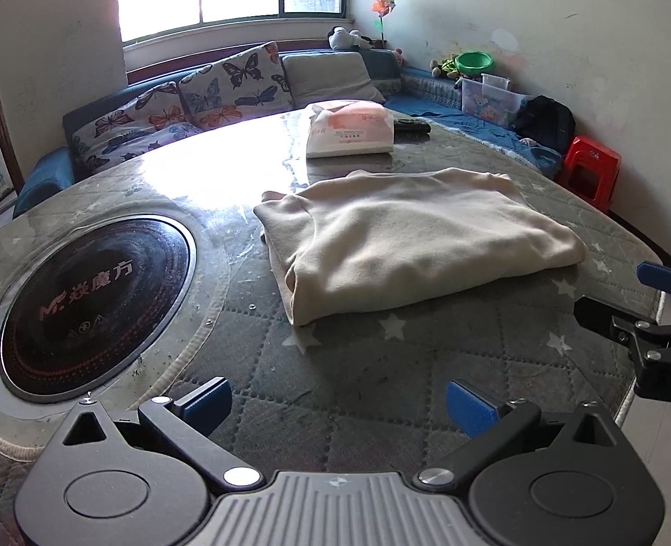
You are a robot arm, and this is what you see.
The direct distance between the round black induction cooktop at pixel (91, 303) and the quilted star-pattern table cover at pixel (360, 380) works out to 24.2 cm.
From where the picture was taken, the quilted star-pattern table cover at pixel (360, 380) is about 19.1 cm away.
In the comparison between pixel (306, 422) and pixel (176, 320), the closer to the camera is pixel (306, 422).
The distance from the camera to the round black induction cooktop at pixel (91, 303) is 23.9 cm.
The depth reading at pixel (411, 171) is 41.4 cm.
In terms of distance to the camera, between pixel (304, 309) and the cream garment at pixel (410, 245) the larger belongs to the cream garment at pixel (410, 245).
